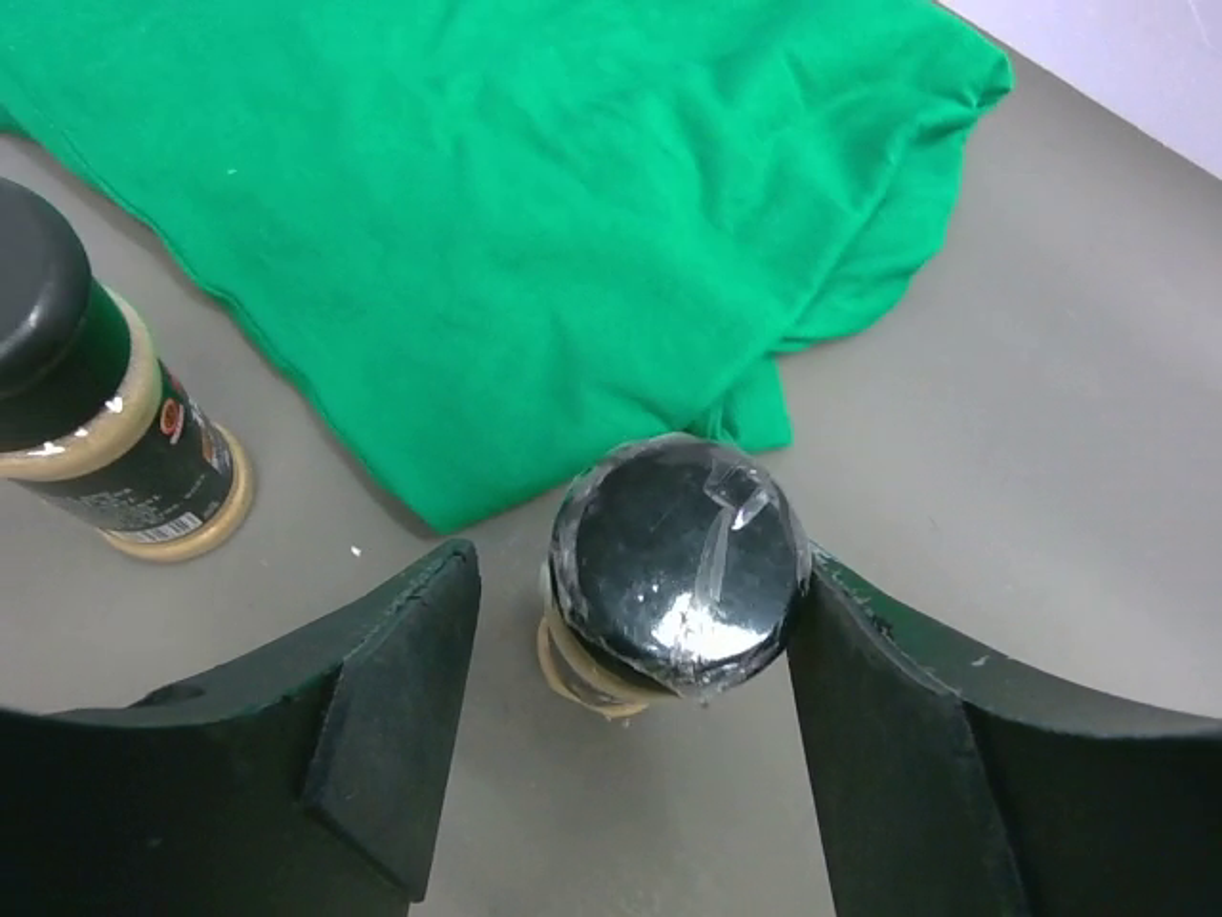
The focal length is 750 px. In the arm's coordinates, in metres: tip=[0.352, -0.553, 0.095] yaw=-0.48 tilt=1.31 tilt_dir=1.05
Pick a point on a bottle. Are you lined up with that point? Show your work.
Bottle: at (676, 572)
Going straight down, the gripper lands at: (625, 555)
Gap right in the image ≈ 0.002 m
Gap up in the image ≈ -0.014 m
Image right, in the arm's axes = (cos(yaw), sin(yaw)) = (cos(-0.48), sin(-0.48)) = (0.887, -0.462)
Image up, in the arm's axes = (-sin(yaw), cos(yaw)) = (0.462, 0.887)
Move = gap right × image right + gap up × image up = 0.002 × (0.887, -0.462) + (-0.014) × (0.462, 0.887) = (-0.005, -0.013) m
New position = tip + move = (0.352, -0.553) + (-0.005, -0.013) = (0.347, -0.566) m
Distance to move = √((-0.005)² + (-0.013)²) = 0.014 m
Lined up (within 0.02 m)? 0.014 < 0.02, so yes
